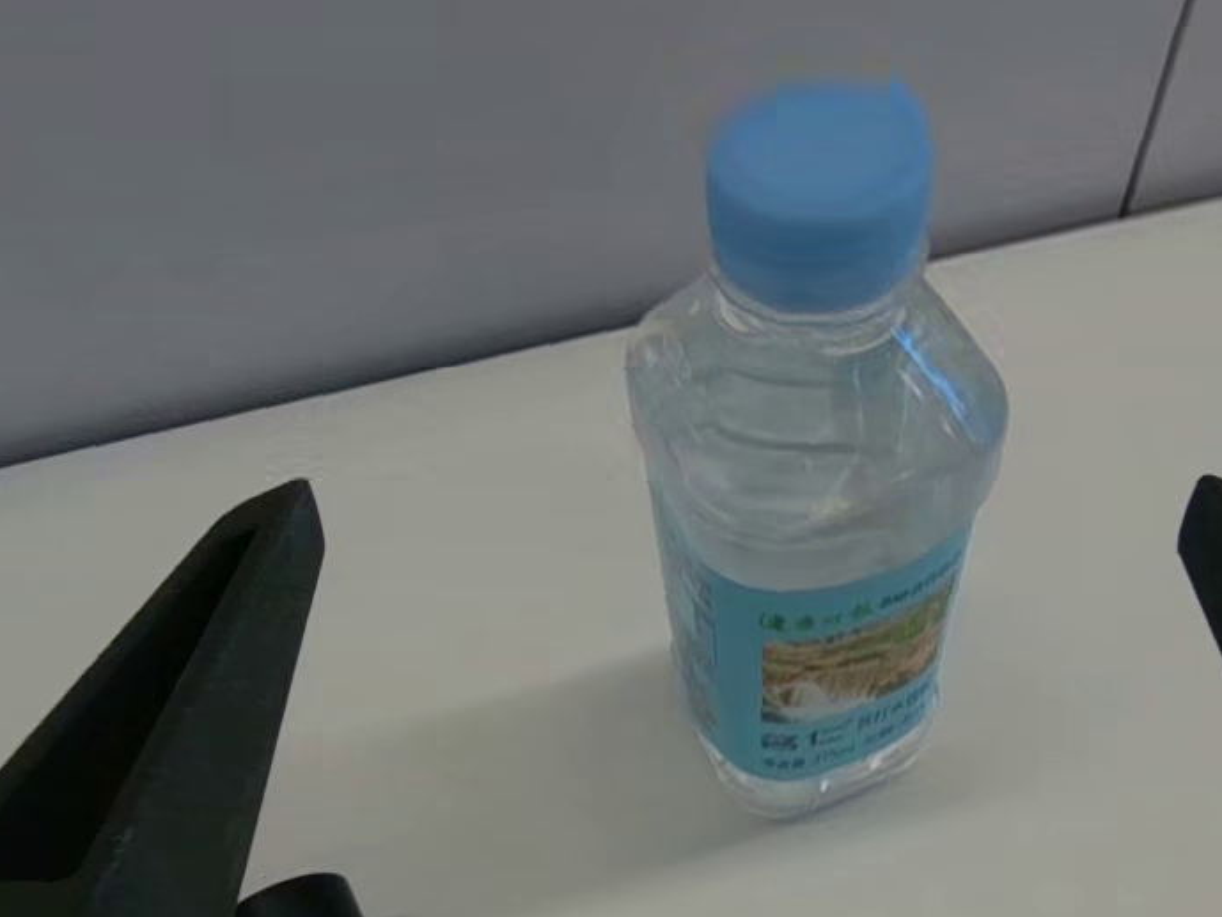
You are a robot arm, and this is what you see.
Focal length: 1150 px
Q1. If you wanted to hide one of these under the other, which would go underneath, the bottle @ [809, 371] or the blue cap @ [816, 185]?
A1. the blue cap

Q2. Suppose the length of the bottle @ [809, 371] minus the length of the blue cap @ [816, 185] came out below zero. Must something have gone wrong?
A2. yes

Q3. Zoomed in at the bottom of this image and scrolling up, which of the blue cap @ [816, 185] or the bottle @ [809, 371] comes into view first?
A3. the bottle

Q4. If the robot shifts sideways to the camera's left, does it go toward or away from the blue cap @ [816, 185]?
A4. away from

